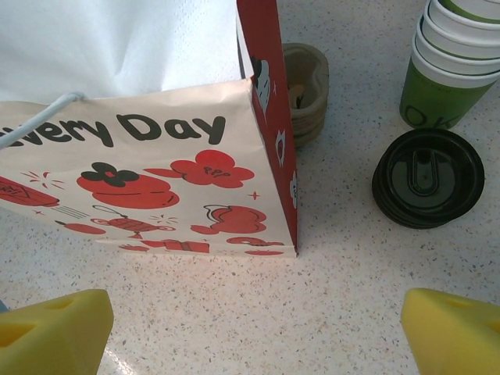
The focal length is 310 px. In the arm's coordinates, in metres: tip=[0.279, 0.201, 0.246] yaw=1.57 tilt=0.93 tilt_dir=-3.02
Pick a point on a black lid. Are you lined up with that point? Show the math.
Black lid: at (427, 181)
Going straight down, the gripper lands at: (293, 330)
Gap right in the image ≈ 0.141 m
Gap up in the image ≈ 0.129 m
Image right, in the arm's axes = (cos(yaw), sin(yaw)) = (cos(1.57), sin(1.57)) = (0.001, 1.000)
Image up, in the arm's axes = (-sin(yaw), cos(yaw)) = (-1.000, 0.001)
Move = gap right × image right + gap up × image up = 0.141 × (0.001, 1.000) + 0.129 × (-1.000, 0.001) = (-0.129, 0.141) m
Target = tip + move = (0.279, 0.201) + (-0.129, 0.141) = (0.150, 0.342) m
Distance to move = √((-0.129)² + 0.141²) = 0.191 m
Lined up (within 0.02 m)? 0.191 ≥ 0.02, so no
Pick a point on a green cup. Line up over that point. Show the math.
Green cup: at (438, 97)
Going straight down, the gripper lands at: (293, 330)
Gap right in the image ≈ 0.157 m
Gap up in the image ≈ 0.200 m
Image right, in the arm's axes = (cos(yaw), sin(yaw)) = (cos(1.57), sin(1.57)) = (0.001, 1.000)
Image up, in the arm's axes = (-sin(yaw), cos(yaw)) = (-1.000, 0.001)
Move = gap right × image right + gap up × image up = 0.157 × (0.001, 1.000) + 0.200 × (-1.000, 0.001) = (-0.200, 0.157) m
Target = tip + move = (0.279, 0.201) + (-0.200, 0.157) = (0.079, 0.358) m
Distance to move = √((-0.200)² + 0.157²) = 0.254 m
Lined up before moving (within 0.02 m)? 0.254 ≥ 0.02, so no
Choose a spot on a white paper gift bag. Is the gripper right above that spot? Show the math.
White paper gift bag: at (170, 159)
Going straight down, the gripper lands at: (293, 330)
Gap right in the image ≈ -0.042 m
Gap up in the image ≈ 0.066 m
Image right, in the arm's axes = (cos(yaw), sin(yaw)) = (cos(1.57), sin(1.57)) = (0.001, 1.000)
Image up, in the arm's axes = (-sin(yaw), cos(yaw)) = (-1.000, 0.001)
Move = gap right × image right + gap up × image up = -0.042 × (0.001, 1.000) + 0.066 × (-1.000, 0.001) = (-0.066, -0.042) m
Target = tip + move = (0.279, 0.201) + (-0.066, -0.042) = (0.213, 0.159) m
Distance to move = √((-0.066)² + (-0.042)²) = 0.078 m
Lined up (within 0.02 m)? 0.078 ≥ 0.02, so no
